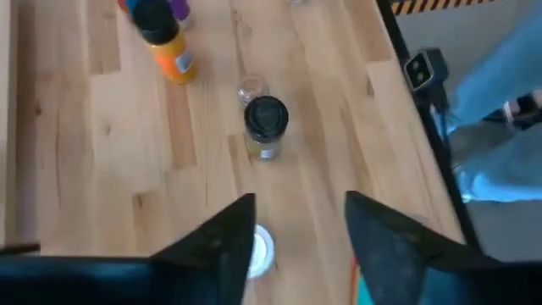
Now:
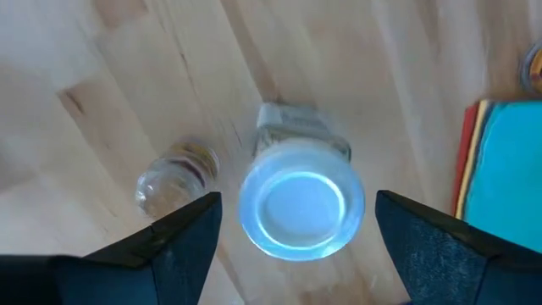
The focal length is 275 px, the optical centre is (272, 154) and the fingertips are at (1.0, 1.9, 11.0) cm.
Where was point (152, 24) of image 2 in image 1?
[196, 171]
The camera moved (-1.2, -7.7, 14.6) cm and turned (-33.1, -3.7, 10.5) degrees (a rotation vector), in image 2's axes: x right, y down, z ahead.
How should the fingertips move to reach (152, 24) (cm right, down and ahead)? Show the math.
Same point in image 1: (196, 171)
Lens distortion: small
Without the rotation = (196, 171) rotated by (33.1, 3.7, -10.5) degrees = (196, 15)
Shift in x = 196 - 152 = 44 px
Pixels from centre = 196 - 272 = -76 px
Depth = (focal length × move right - pixels from centre × move ahead) / shift = (275 × (-1.2) - (-76) × 14.6) / 44 = (-330 - (-1109.6)) / 44 = 779.6 / 44 = 17.7 cm
Right of the camera ≈ -7.9 cm
Down from the camera ≈ -8.5 cm
From the fingertips = (right, down, depth) - fingertips = (-7.9, -8.5, 17.7) - (1.0, 1.9, 11.0) = (-8.9, -10.4, 6.7) cm
Would the fingertips close on that exact spot? no
